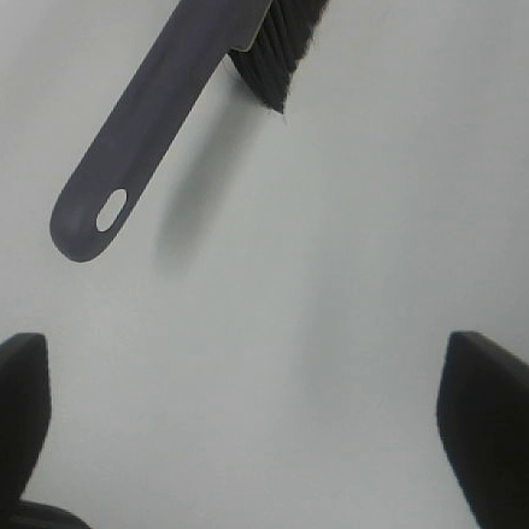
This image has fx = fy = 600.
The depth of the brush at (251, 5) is thirty-two centimetres.
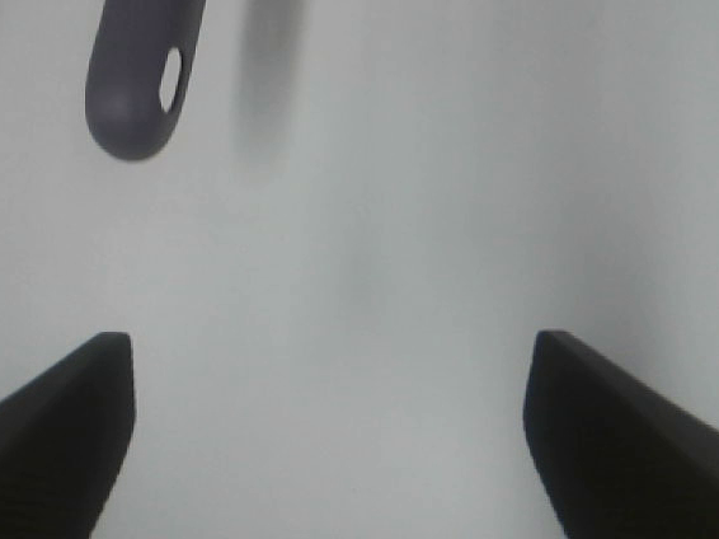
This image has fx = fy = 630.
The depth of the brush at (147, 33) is twenty-one centimetres.
